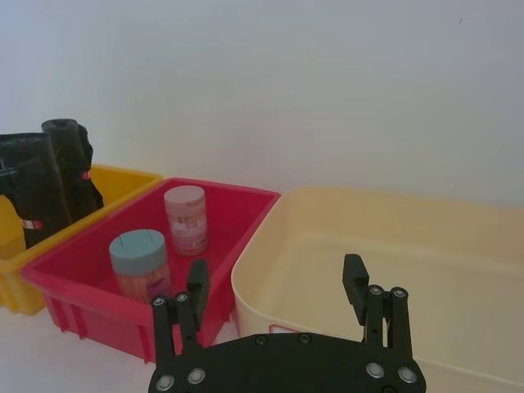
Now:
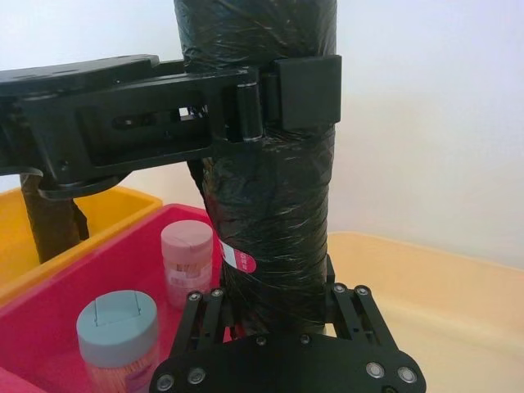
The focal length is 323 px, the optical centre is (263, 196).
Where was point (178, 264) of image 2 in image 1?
[179, 217]
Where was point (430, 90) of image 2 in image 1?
[368, 66]
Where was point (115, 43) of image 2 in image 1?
[112, 49]
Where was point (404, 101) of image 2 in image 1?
[349, 77]
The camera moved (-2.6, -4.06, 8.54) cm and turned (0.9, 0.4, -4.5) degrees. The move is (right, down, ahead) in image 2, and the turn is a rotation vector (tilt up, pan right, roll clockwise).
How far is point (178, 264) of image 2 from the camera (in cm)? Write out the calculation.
Match in image 1: (179, 217)
Lens distortion: small
Corrected for the turn = (179, 217) rotated by (-0.9, -0.4, 4.5) degrees = (175, 215)
Shift in y = 215 - 264 = -49 px
Pixels from centre = 215 - 196 = 19 px
Depth = (focal length × move down - pixels from centre × move ahead) / shift = (323 × (-4.06) - 19 × 8.54) / (-49) = (-1311.38 - 162.26) / (-49) = -1473.64 / (-49) = 30.1 cm
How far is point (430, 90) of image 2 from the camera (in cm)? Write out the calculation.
Match in image 1: (368, 66)
Lens distortion: small
Corrected for the turn = (368, 66) rotated by (-0.9, -0.4, 4.5) degrees = (374, 81)
Shift in x = 374 - 430 = -56 px
Pixels from centre = 374 - 263 = 111 px
Depth = (focal length × move right - pixels from centre × move ahead) / shift = (323 × (-2.6) - 111 × 8.54) / (-56) = (-839.8 - 947.94) / (-56) = -1787.74 / (-56) = 31.9 cm
